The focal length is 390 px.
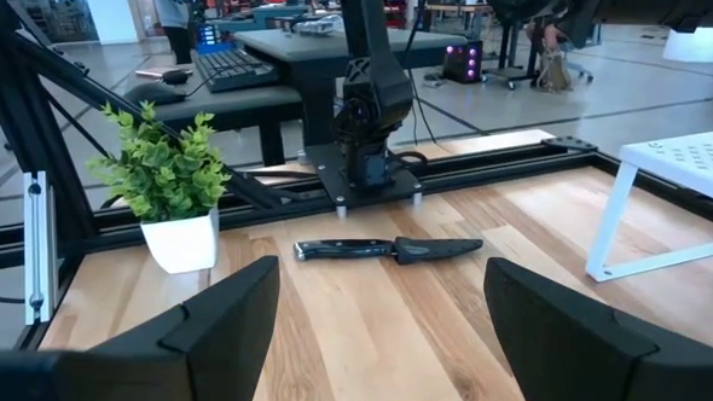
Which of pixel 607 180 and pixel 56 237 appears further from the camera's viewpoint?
pixel 607 180

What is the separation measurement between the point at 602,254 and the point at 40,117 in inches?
21.93

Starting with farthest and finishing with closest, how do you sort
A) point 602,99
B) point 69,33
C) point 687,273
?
point 69,33 → point 602,99 → point 687,273

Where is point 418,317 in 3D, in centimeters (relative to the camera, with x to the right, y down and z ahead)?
(5.5, 10.4, 35.1)

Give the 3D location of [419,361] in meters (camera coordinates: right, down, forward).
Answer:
(0.050, 0.127, 0.308)

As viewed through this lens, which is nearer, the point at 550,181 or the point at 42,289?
the point at 42,289

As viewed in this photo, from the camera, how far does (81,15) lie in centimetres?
451.6

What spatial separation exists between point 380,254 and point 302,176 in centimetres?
22.3

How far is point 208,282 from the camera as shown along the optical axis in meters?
0.401

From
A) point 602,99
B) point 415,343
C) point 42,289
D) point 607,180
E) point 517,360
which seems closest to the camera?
point 517,360

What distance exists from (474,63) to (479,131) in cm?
178.2

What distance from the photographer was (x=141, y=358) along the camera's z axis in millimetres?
50

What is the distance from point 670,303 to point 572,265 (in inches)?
3.29

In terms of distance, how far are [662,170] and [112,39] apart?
569.4cm

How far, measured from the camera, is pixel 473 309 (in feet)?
1.173

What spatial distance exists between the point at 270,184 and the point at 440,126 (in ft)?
9.544

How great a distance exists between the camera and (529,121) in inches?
131.89

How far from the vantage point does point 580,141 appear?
654 millimetres

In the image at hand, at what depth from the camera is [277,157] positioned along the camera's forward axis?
141.5 cm

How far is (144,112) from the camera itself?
37.6 centimetres

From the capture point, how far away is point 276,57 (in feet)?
2.910

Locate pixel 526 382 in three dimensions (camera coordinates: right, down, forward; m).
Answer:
(0.037, 0.040, 0.087)

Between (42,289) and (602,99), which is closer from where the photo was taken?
(42,289)
